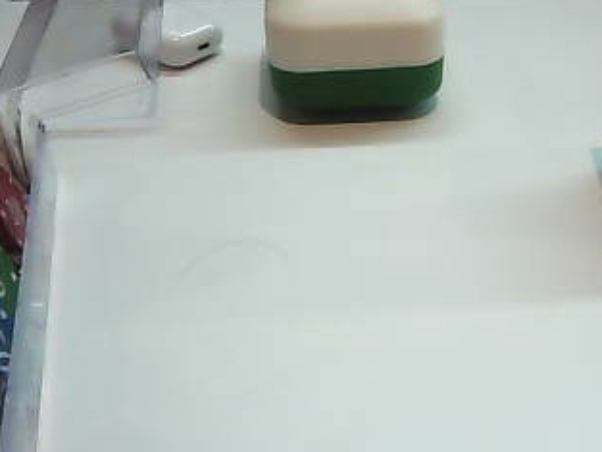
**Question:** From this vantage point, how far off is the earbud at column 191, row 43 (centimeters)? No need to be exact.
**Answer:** 50 cm

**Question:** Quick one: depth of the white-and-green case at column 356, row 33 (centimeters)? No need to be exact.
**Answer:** 41 cm

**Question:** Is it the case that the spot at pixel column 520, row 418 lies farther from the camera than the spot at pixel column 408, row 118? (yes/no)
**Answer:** no

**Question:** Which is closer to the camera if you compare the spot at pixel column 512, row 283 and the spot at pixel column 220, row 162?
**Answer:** the spot at pixel column 512, row 283

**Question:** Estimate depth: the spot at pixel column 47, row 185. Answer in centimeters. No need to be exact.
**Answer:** 38 cm

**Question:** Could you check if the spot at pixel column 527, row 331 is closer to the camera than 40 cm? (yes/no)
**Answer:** yes

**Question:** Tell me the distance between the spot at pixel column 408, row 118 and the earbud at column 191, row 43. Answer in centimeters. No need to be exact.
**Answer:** 13 cm

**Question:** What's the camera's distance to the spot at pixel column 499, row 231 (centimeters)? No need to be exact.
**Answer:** 36 cm

